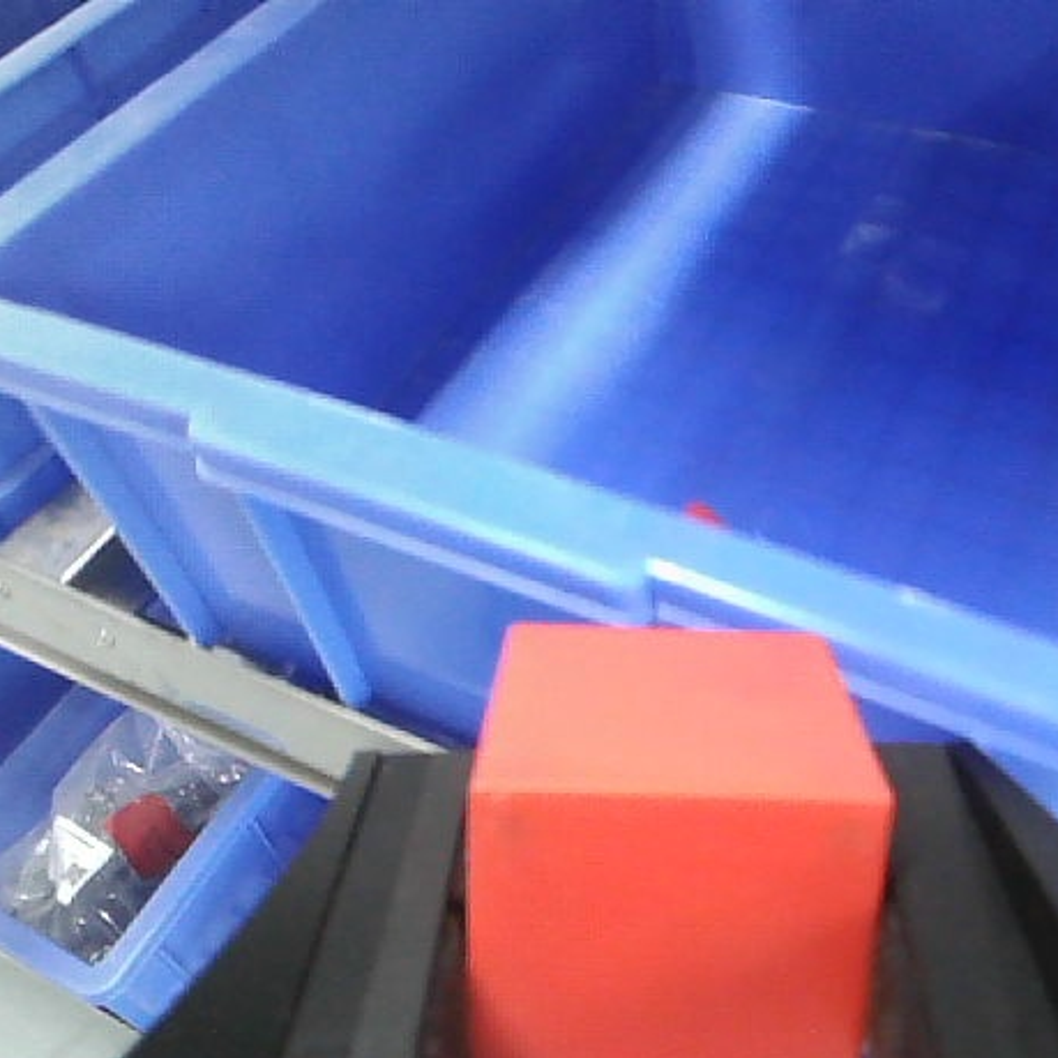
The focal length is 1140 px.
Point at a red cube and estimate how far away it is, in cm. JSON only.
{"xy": [683, 800], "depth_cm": 8.8}
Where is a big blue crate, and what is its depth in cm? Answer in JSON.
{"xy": [399, 312], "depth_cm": 51.0}
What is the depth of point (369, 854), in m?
0.10
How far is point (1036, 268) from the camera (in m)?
0.56
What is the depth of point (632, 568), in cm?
24.1
